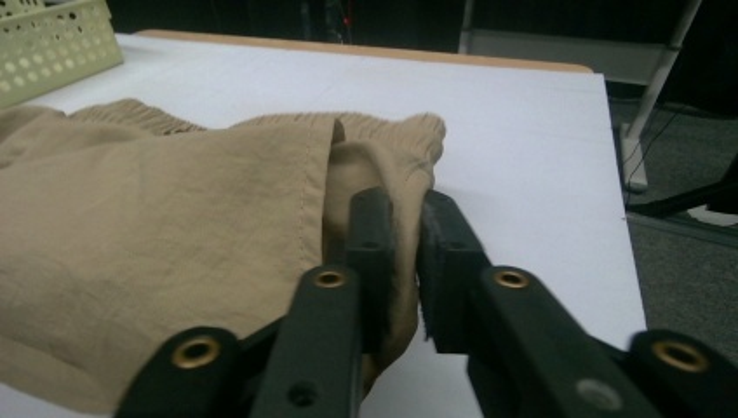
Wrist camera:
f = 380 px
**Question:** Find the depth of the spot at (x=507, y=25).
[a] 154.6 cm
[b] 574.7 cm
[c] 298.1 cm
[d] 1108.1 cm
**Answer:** a

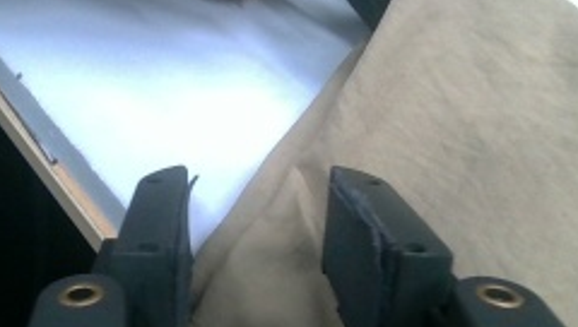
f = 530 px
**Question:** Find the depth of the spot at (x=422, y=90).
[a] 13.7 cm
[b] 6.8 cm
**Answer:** a

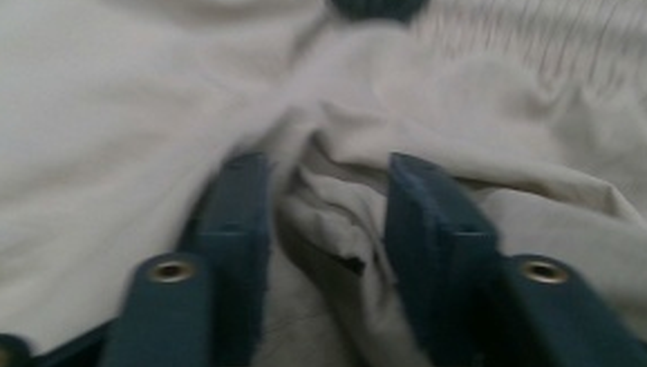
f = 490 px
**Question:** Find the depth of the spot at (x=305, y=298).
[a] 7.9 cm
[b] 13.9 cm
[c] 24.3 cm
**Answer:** b

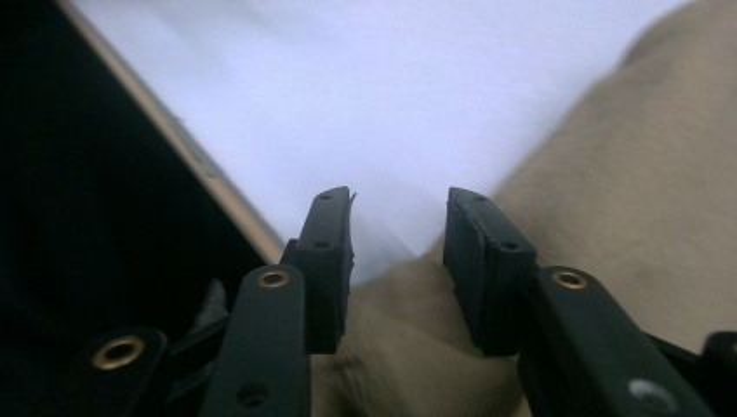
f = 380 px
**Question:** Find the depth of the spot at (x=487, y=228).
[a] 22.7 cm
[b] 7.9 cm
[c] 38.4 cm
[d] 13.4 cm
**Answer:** b

